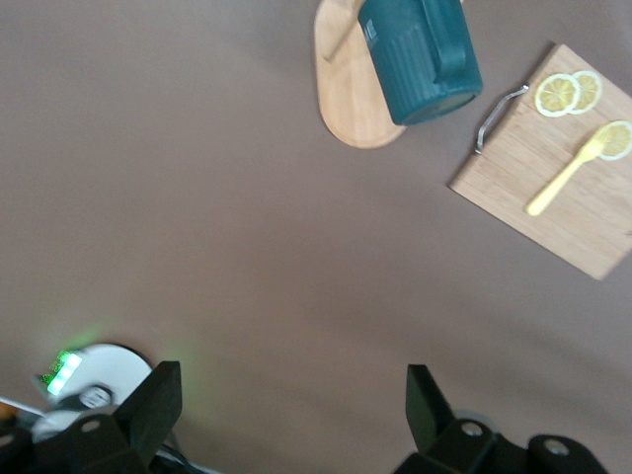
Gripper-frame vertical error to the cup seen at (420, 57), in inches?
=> up: 7.4 in
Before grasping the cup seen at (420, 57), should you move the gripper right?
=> yes
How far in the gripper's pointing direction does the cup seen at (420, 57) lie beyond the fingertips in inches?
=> 5.4 in
